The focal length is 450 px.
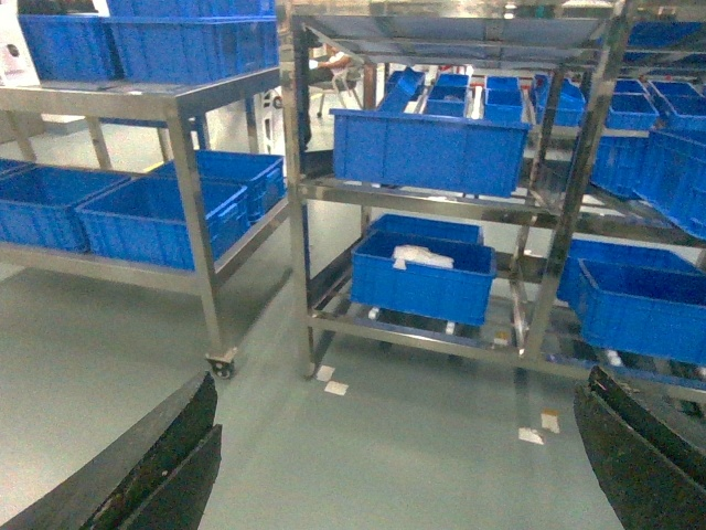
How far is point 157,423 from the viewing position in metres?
0.079

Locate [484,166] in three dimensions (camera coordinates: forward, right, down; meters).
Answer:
(1.050, 0.283, -0.262)

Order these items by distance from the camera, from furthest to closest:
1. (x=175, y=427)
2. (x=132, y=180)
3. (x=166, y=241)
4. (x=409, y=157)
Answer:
(x=132, y=180)
(x=166, y=241)
(x=409, y=157)
(x=175, y=427)

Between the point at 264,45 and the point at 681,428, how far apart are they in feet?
5.563

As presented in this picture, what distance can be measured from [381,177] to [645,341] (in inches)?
33.58

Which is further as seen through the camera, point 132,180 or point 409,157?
point 132,180

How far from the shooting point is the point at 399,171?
3.636 ft

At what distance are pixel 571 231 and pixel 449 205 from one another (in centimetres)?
27.7

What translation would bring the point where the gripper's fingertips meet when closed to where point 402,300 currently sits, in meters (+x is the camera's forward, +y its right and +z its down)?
(1.260, 0.105, 0.050)

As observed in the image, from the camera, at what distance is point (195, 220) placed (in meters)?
1.186

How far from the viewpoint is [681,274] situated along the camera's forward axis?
1.421 m

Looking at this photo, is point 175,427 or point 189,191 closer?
point 175,427

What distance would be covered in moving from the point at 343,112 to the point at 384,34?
225mm

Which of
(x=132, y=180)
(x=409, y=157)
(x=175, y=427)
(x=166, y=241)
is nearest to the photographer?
(x=175, y=427)

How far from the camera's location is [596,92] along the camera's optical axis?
33.55 inches

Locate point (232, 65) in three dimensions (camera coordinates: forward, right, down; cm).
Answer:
(132.6, -39.5, -63.3)

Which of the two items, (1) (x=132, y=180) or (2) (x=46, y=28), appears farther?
(1) (x=132, y=180)

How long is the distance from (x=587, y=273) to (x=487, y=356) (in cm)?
41.9

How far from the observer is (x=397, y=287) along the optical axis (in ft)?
4.416

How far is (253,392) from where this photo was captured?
1.444m

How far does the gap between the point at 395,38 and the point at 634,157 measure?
71.0 centimetres

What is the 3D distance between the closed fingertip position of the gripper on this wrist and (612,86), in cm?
95.2

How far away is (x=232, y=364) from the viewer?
1470 millimetres

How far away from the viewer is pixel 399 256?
1314mm

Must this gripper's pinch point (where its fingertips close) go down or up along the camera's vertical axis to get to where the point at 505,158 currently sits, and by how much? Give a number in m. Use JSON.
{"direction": "up", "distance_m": 0.298}

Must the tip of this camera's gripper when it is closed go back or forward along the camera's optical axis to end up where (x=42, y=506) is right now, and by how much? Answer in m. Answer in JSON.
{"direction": "back", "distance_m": 0.036}

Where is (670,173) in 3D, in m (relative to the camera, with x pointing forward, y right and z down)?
(0.986, 0.678, -0.230)
